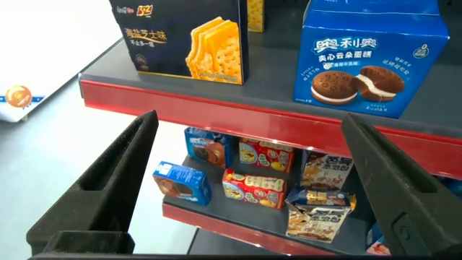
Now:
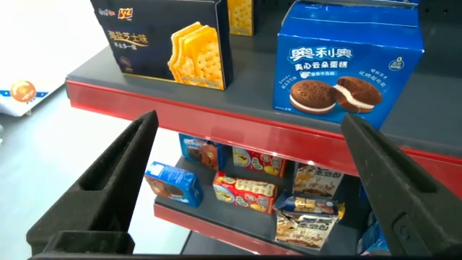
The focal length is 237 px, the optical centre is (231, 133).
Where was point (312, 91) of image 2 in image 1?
[334, 82]
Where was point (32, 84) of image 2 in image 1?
[27, 88]
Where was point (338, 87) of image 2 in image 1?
[361, 76]
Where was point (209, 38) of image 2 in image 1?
[230, 33]
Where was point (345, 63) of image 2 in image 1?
[369, 52]
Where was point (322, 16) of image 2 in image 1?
[345, 8]
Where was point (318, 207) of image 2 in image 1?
[330, 199]
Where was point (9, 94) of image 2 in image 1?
[4, 99]
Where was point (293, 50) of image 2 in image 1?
[318, 42]
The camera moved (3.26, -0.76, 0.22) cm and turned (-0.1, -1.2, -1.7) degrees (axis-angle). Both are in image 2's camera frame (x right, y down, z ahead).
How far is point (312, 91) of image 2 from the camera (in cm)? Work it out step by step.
In image 1: (334, 82)
Lens distortion: small
Without the rotation = (334, 82) rotated by (0.1, 1.2, 1.7) degrees = (341, 84)
Shift in x = 341 - 312 = 29 px
Pixels from centre = 341 - 231 = 110 px
Depth = (focal length · move right - pixels from centre · move ahead) / shift = (237 · 3.26 - 110 · 0.22) / 29 = (772.62 - 24.2) / 29 = 748.42 / 29 = 25.8 cm
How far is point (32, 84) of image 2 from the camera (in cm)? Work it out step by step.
In image 1: (27, 88)
Lens distortion: small
Without the rotation = (27, 88) rotated by (0.1, 1.2, 1.7) degrees = (37, 83)
Shift in x = 37 - 32 = 5 px, too small to triangulate
Depth ≈ 148.2 cm
